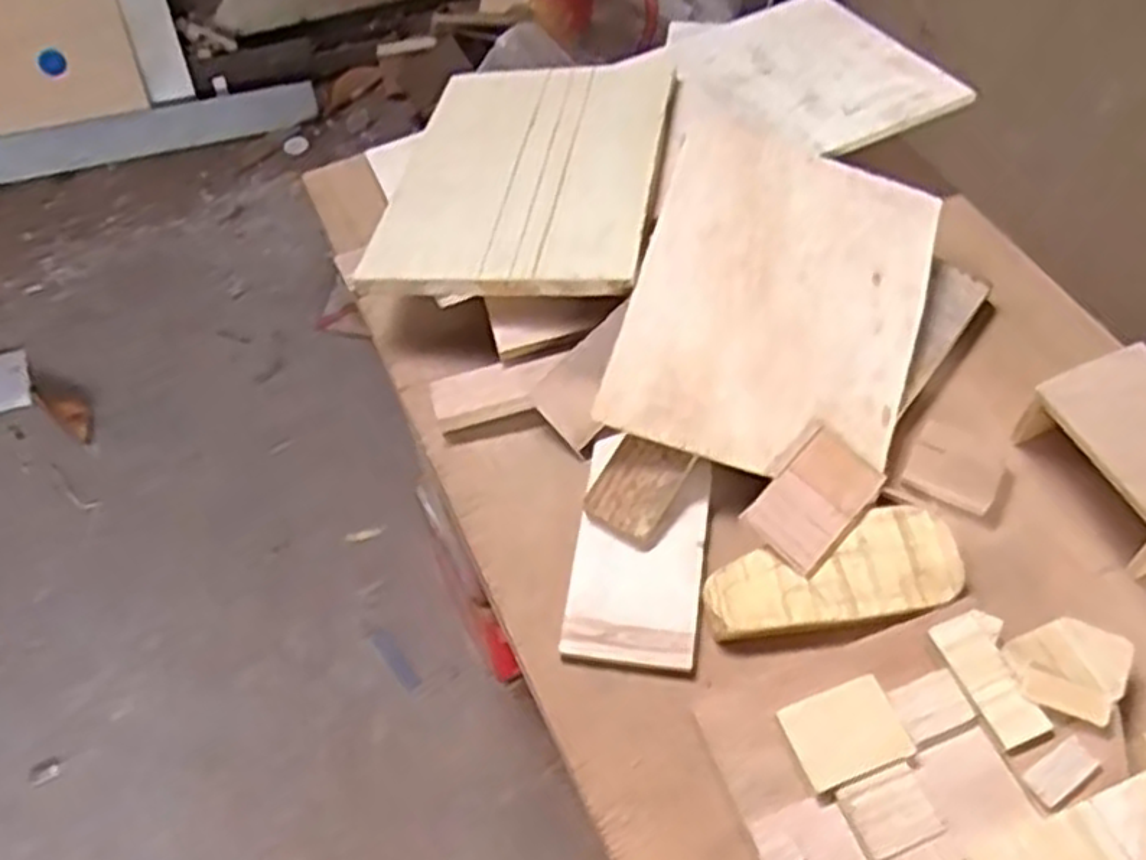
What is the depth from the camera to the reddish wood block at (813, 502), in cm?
64.9
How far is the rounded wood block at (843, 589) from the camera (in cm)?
63.9
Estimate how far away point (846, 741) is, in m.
0.560
